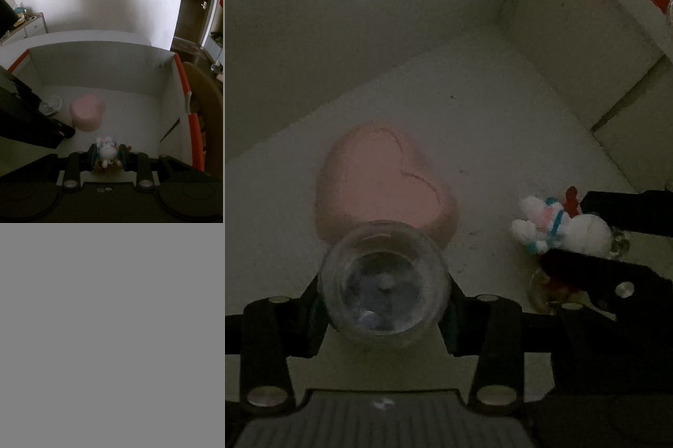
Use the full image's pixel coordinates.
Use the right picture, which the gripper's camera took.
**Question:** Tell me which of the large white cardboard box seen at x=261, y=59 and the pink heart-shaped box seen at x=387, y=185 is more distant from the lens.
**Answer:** The pink heart-shaped box.

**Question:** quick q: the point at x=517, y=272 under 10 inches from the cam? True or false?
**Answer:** True.

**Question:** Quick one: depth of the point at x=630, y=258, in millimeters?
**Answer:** ~214 millimeters.

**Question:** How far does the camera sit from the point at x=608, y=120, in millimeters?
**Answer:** ~212 millimeters.

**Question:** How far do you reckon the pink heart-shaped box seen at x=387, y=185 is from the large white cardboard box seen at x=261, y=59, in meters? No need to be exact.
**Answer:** ~0.08 meters.

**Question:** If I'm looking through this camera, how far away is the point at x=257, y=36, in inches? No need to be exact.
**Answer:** ~5 inches.

